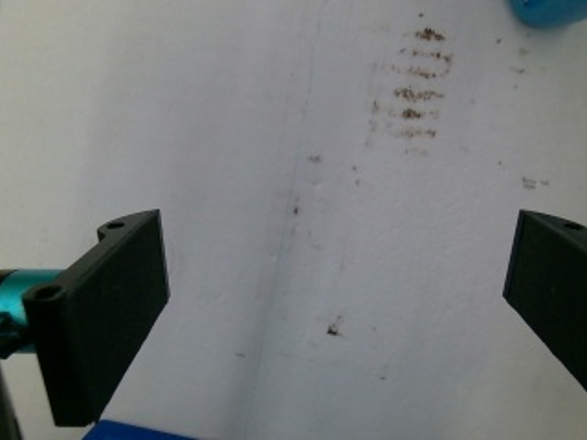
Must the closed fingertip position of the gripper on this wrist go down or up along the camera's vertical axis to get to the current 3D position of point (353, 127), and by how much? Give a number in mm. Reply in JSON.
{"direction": "up", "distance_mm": 61}

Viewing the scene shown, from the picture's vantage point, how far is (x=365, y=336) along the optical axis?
0.240m

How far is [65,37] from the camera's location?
226 millimetres

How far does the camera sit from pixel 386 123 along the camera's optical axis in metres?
0.228

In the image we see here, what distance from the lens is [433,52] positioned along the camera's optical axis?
224mm

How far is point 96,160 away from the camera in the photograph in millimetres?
232

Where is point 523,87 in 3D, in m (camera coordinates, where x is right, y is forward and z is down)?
(0.133, 0.225, -0.077)

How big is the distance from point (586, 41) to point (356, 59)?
0.433 ft

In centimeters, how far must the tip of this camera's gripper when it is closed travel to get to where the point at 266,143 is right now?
13.0

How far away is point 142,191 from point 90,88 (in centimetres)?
6.5

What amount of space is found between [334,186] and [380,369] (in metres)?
0.115

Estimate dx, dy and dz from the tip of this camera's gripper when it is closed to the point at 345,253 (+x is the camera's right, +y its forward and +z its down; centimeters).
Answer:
(1.9, 12.2, 1.3)

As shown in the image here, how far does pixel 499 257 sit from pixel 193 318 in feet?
0.613

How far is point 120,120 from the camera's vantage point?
0.754ft

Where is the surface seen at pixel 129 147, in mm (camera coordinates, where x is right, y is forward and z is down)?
(-95, 231, -42)

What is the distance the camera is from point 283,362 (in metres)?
0.241

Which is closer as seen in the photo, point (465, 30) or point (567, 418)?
point (465, 30)

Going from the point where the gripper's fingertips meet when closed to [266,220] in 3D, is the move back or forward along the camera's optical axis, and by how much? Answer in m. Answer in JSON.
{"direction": "forward", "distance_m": 0.121}

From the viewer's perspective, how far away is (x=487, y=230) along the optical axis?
233 millimetres

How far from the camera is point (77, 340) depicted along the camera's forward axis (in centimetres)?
6.7

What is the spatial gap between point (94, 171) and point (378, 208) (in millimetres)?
167

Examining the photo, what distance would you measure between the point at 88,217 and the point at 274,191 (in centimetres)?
11.0

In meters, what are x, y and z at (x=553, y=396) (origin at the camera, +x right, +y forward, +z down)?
(0.161, 0.242, 0.110)
